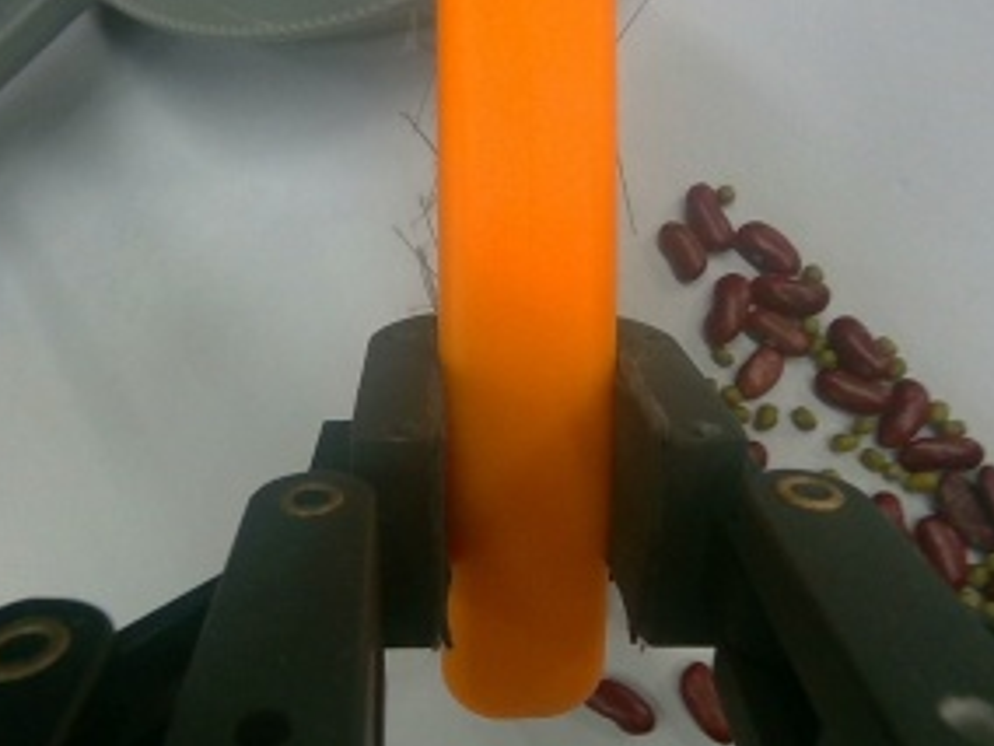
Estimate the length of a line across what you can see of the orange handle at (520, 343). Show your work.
Physical size ≈ 1.8 cm
Endpoints: (442, 343), (614, 343)
Apparent size = 614 - 442 = 172 px
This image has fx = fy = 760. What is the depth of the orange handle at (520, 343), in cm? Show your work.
Distance from the camera = focal length · physical size / apparent size = 760 · 1.8 / 172 = 8.0 cm
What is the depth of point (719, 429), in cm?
7.0
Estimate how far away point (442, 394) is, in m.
0.08
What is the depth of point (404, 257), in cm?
19.9
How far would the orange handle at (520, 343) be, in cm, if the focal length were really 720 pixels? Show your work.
Distance from the camera = focal length · physical size / apparent size = 720 · 1.8 / 172 = 7.5 cm
